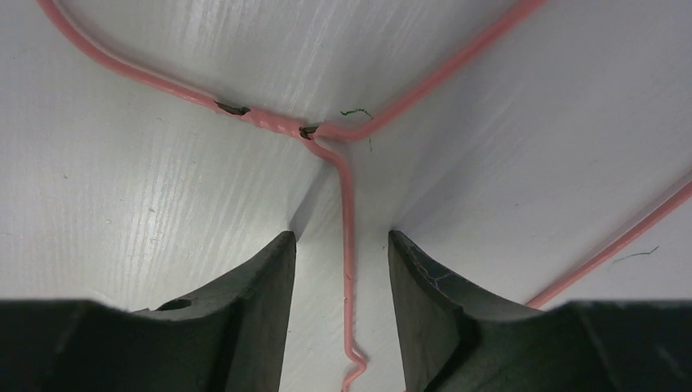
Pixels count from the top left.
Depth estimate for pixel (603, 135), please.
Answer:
0.116 m
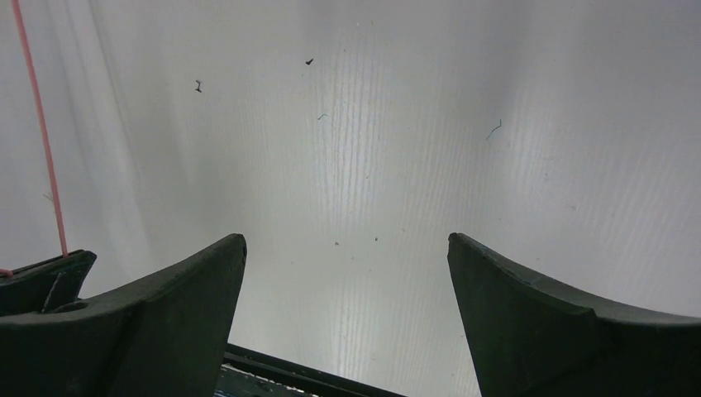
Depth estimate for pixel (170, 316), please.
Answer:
0.088 m
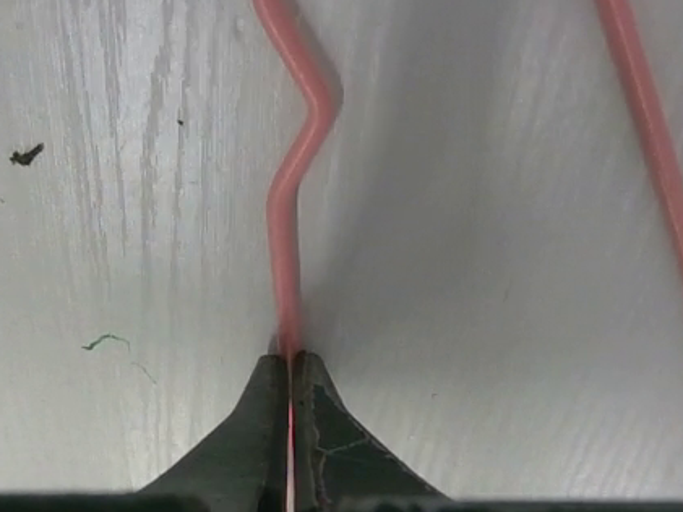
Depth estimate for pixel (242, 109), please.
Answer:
0.120 m
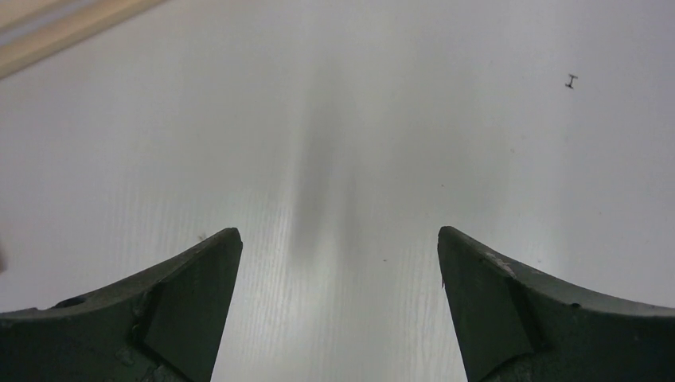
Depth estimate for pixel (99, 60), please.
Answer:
0.256 m
